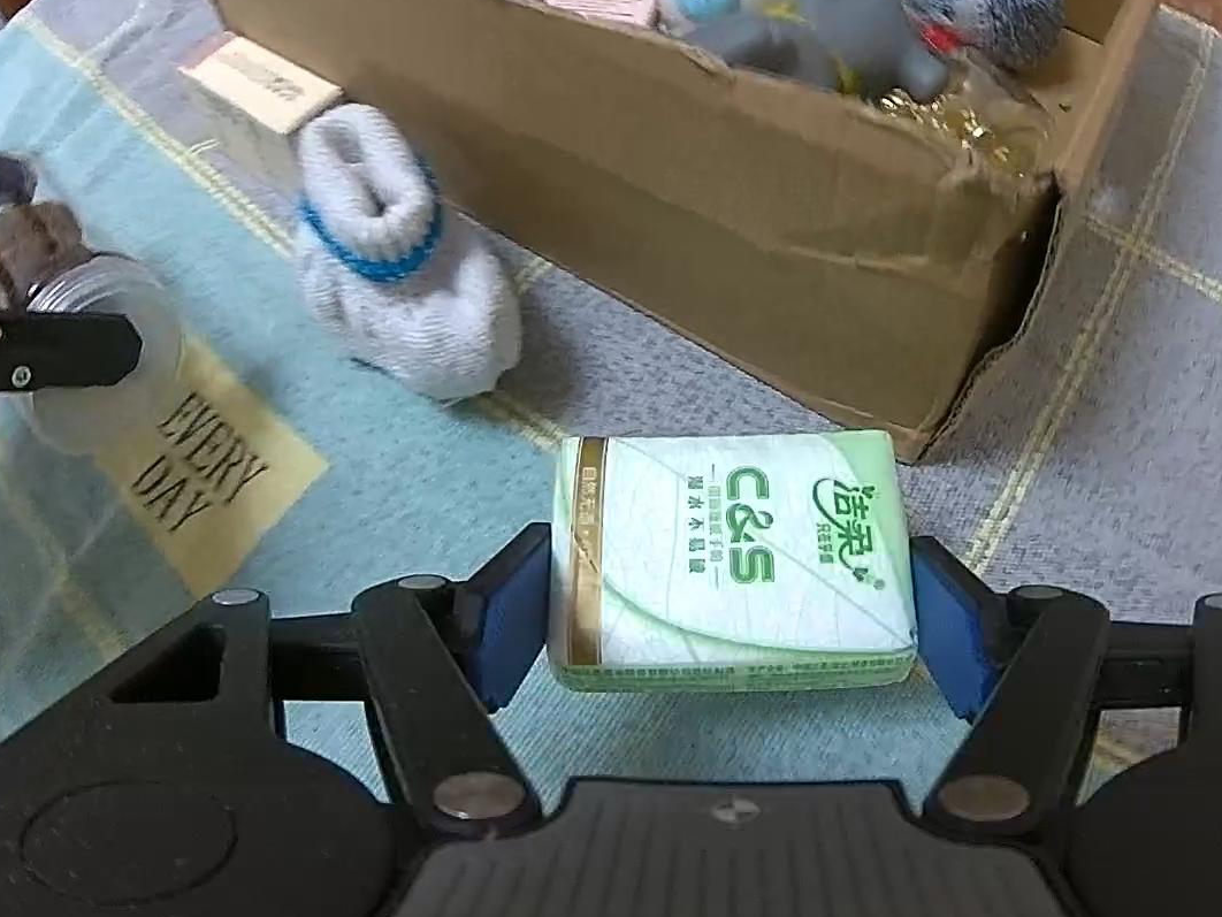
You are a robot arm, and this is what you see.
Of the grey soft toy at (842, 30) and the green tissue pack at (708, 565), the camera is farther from the grey soft toy.
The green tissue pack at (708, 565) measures 5 cm across.
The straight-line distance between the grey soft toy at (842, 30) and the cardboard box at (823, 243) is 6 cm.
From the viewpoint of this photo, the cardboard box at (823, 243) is 16 cm away.
